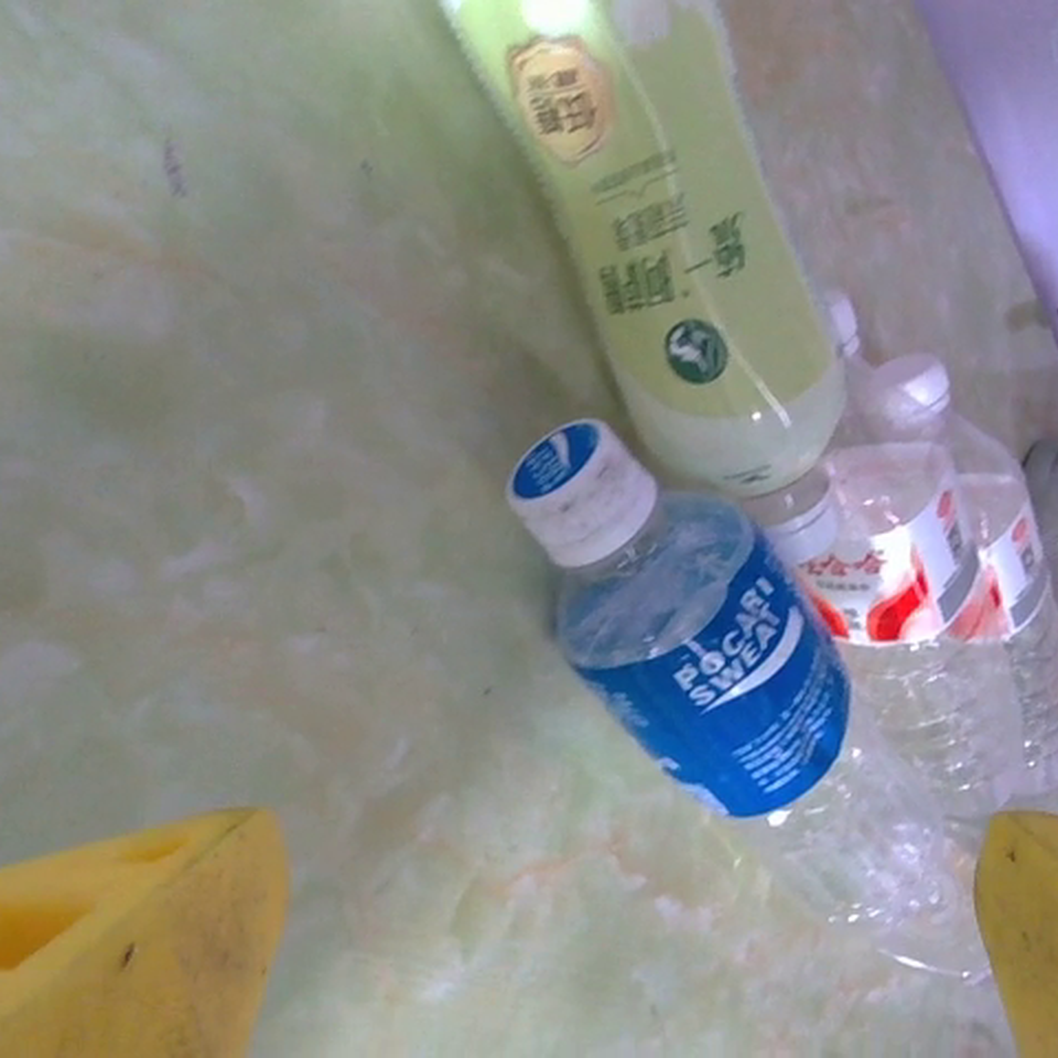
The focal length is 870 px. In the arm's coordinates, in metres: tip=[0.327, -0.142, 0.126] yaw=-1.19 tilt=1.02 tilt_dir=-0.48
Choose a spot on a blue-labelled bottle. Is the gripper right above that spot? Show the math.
Blue-labelled bottle: at (686, 622)
Where the gripper would land: (183, 706)
Offset right in the picture ≈ 0.092 m
Offset up in the picture ≈ 0.016 m
Picture right, in the arm's axes = (cos(yaw), sin(yaw)) = (cos(-1.19), sin(-1.19)) = (0.372, -0.928)
Picture up, in the arm's axes = (-sin(yaw), cos(yaw)) = (0.928, 0.372)
Move = offset right * picture right + offset up * picture up = 0.092 * (0.372, -0.928) + 0.016 * (0.928, 0.372) = (0.049, -0.079) m
New position = tip + move = (0.327, -0.142) + (0.049, -0.079) = (0.376, -0.221) m
Distance to move = sqrt(0.049^2 + (-0.079)^2) = 0.093 m
Lined up (within 0.02 m)? 0.093 >= 0.02, so no
